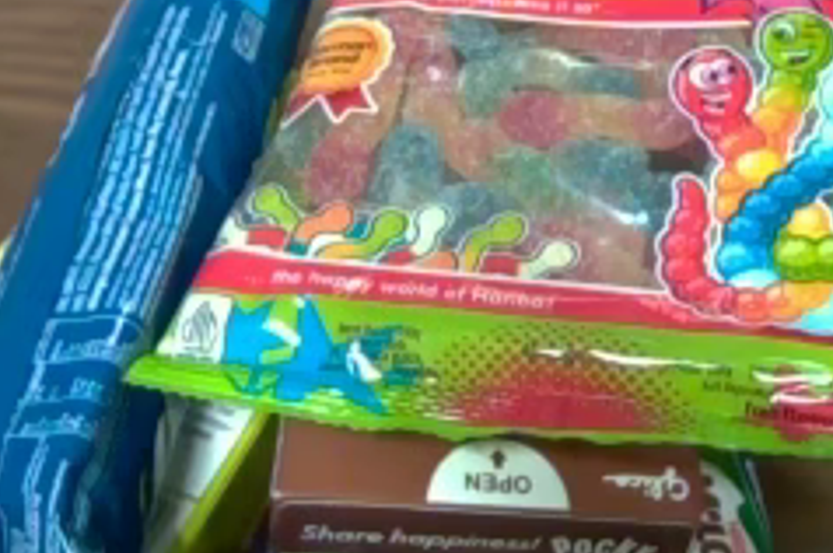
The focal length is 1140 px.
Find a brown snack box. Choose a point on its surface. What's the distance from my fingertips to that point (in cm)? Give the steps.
Where the fingertips would meet: at (464, 530), depth ≈ 9.5 cm
Brown snack box: at (383, 495), depth ≈ 19.1 cm
Ahead = object depth - fingertip depth = 19.1 - 9.5 = 9.6 cm
Right of the fingertips ≈ -1.5 cm
Down from the fingertips ≈ 2.8 cm
Distance = sqrt(ahead^2 + right^2 + down^2) = sqrt(9.6^2 + (-1.5)^2 + 2.8^2) = 10.1 cm
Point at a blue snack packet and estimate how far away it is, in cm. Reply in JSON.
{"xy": [40, 435], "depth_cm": 18.2}
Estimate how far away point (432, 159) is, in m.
0.222
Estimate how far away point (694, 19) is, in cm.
24.3
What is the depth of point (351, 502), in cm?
19.1
